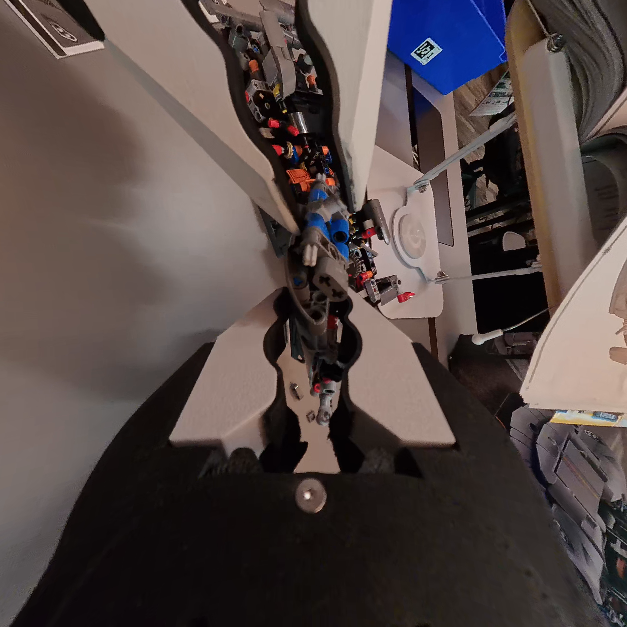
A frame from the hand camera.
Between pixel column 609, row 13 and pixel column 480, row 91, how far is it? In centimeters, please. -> ~381 cm
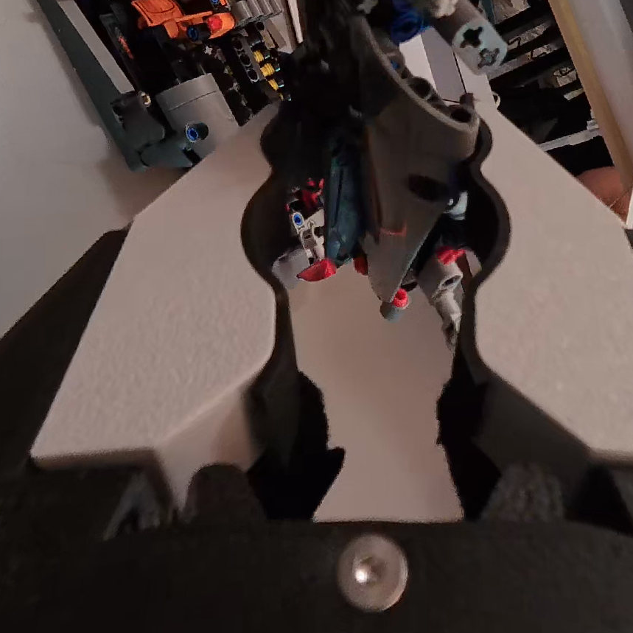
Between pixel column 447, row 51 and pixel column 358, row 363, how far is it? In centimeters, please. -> ~32 cm
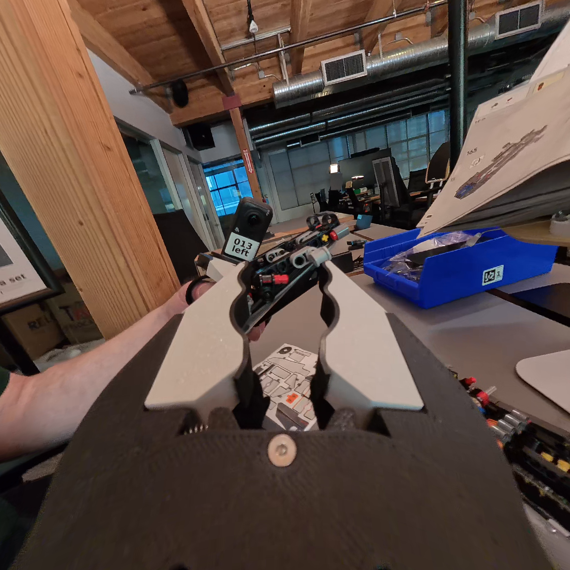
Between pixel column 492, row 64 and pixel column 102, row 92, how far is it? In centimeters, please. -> ~736 cm
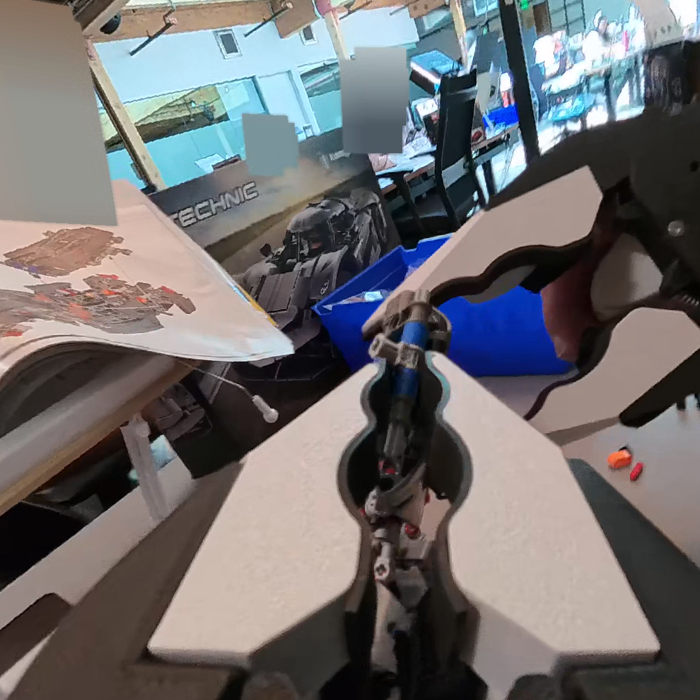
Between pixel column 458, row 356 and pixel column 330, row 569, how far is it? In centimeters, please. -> ~47 cm
